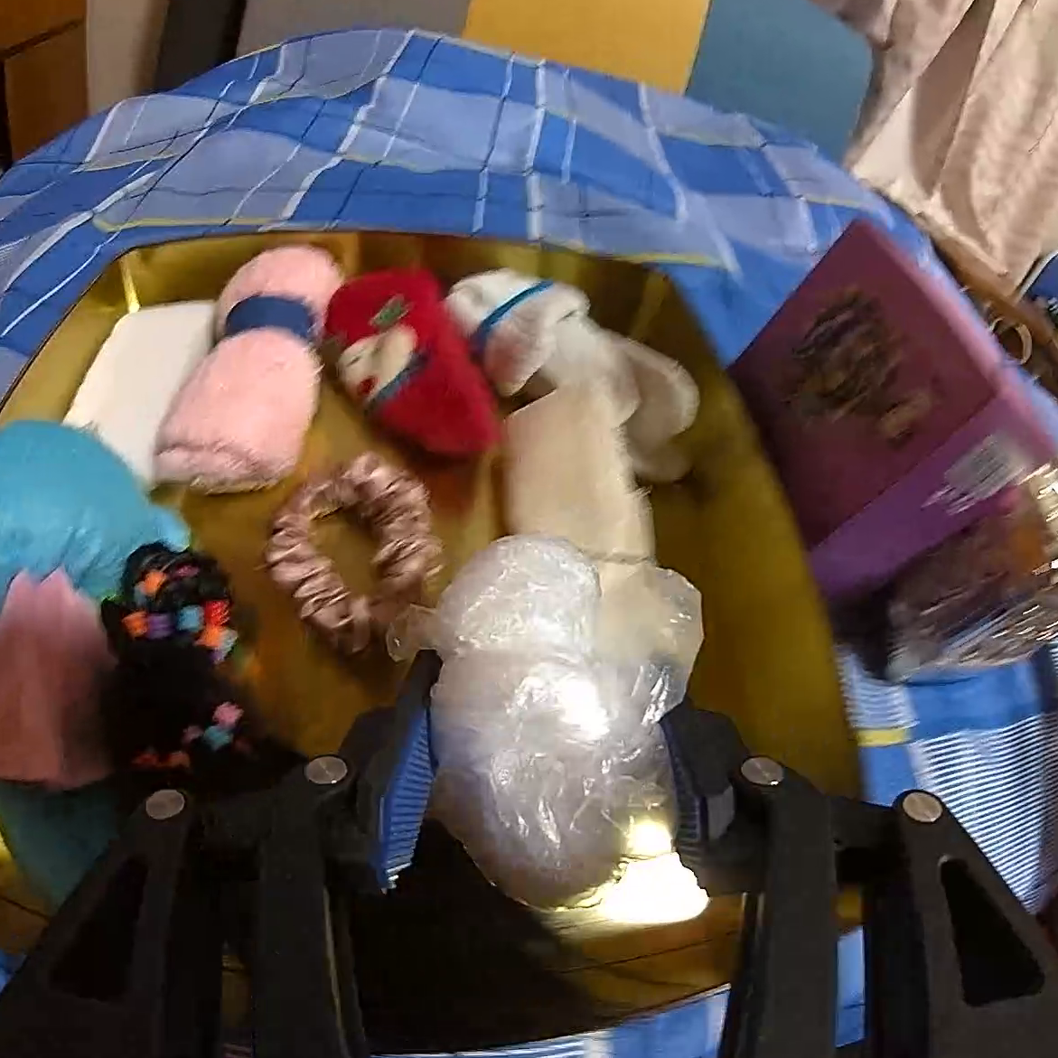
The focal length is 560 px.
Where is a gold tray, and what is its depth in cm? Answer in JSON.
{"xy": [745, 519], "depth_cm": 19.0}
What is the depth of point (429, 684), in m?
0.10
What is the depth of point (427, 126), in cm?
43.1
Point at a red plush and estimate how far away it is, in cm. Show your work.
Location: (411, 379)
Endpoints: (357, 395), (469, 339)
Span in the image = √((469 - 357)² + (395 - 339)²) = 125 px
Real span ≈ 4.8 cm
Distance from the camera = focal length · real span / span in the image = 560 · 4.8 / 125 = 21.5 cm
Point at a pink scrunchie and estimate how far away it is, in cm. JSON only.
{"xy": [352, 550], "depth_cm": 17.8}
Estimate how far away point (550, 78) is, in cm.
53.5
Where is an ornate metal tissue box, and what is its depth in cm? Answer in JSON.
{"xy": [998, 582], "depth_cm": 15.2}
